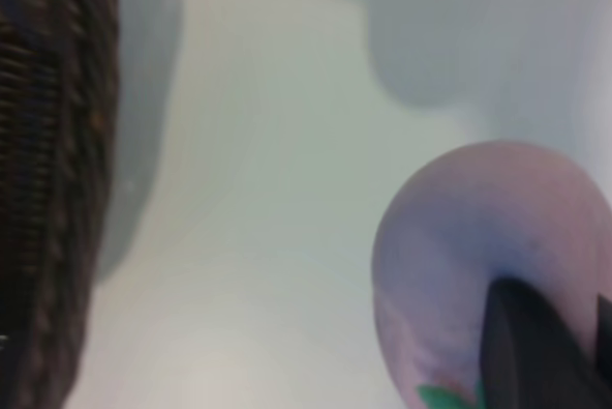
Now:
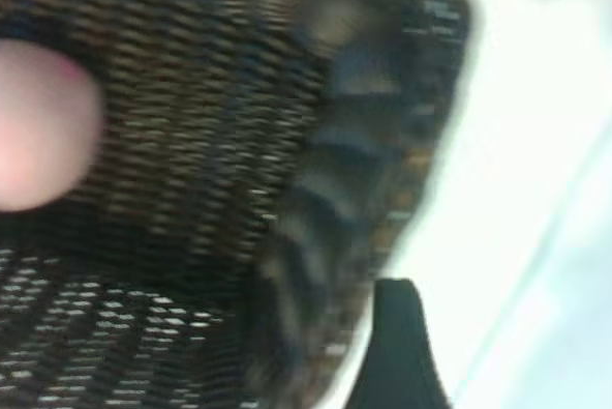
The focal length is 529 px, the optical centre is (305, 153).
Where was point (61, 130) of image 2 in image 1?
out of view
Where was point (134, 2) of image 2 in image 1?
out of view
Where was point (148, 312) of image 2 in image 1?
out of view
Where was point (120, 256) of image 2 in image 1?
out of view
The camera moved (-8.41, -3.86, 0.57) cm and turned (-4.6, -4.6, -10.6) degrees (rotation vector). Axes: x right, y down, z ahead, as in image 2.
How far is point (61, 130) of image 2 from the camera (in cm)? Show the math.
Same point in image 1: out of view, so can't triangulate
Depth ≈ 21.7 cm
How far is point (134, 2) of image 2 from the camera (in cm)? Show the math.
Same point in image 1: out of view, so can't triangulate
Depth ≈ 24.2 cm
